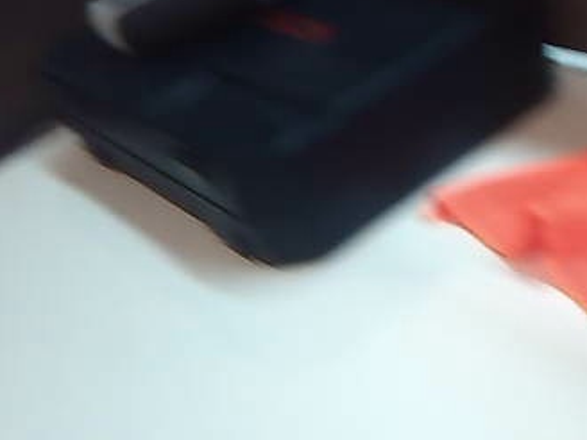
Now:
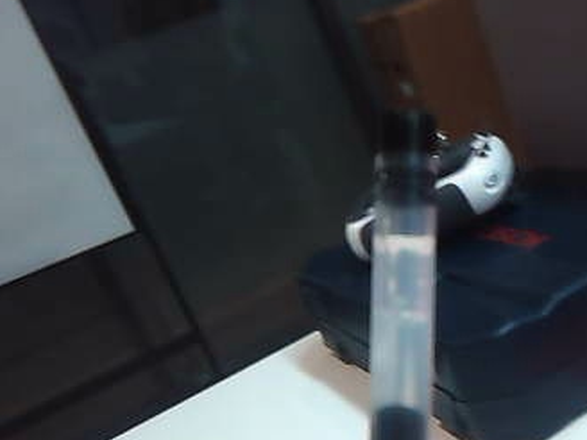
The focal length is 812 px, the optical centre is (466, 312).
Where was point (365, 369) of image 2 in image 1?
[130, 175]
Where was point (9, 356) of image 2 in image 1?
out of view
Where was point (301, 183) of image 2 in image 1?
out of view
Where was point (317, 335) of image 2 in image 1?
[75, 133]
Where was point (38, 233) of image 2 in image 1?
out of view
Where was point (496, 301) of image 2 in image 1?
[274, 104]
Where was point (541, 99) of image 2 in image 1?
out of view
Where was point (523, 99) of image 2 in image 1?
out of view
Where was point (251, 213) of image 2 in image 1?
out of view
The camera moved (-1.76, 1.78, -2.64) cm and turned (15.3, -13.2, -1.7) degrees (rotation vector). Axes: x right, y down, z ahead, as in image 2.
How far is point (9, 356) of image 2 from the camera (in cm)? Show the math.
In image 1: out of view, so can't triangulate
Depth by eye: about 230.3 cm
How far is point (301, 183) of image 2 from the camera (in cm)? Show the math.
In image 1: out of view, so can't triangulate
Depth by eye: about 263.4 cm
